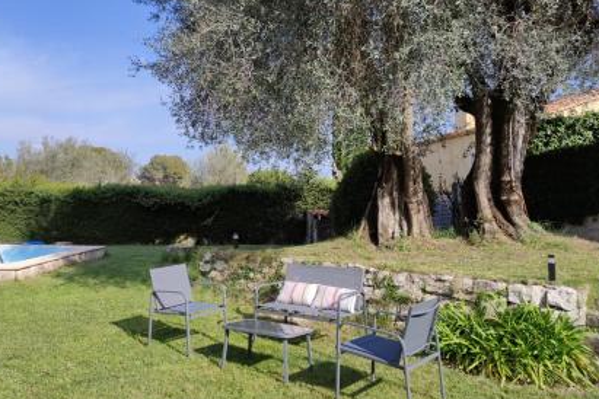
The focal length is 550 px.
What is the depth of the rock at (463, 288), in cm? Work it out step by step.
Edge pixels: (463, 277), (463, 299)
Real size: about 26.6 cm
Apparent size = 299 - 277 = 22 px
Depth = focal length * real size / apparent size = 550 * 26.6 / 22 = 665.0 cm
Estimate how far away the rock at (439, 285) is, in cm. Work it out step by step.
Edge pixels: (421, 287), (455, 289)
Real size: about 43.0 cm
Apparent size = sqrt((455 - 421)^2 + (289 - 287)^2) = 34 px
Depth = focal length * real size / apparent size = 550 * 43.0 / 34 = 695.6 cm
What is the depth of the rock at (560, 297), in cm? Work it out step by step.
Edge pixels: (546, 298), (577, 298)
Real size: about 34.4 cm
Apparent size = 577 - 546 = 31 px
Depth = focal length * real size / apparent size = 550 * 34.4 / 31 = 610.3 cm
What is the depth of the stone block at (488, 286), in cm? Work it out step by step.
Edge pixels: (473, 285), (506, 286)
Real size: about 38.9 cm
Apparent size = sqrt((506 - 473)^2 + (286 - 285)^2) = 33 px
Depth = focal length * real size / apparent size = 550 * 38.9 / 33 = 648.3 cm
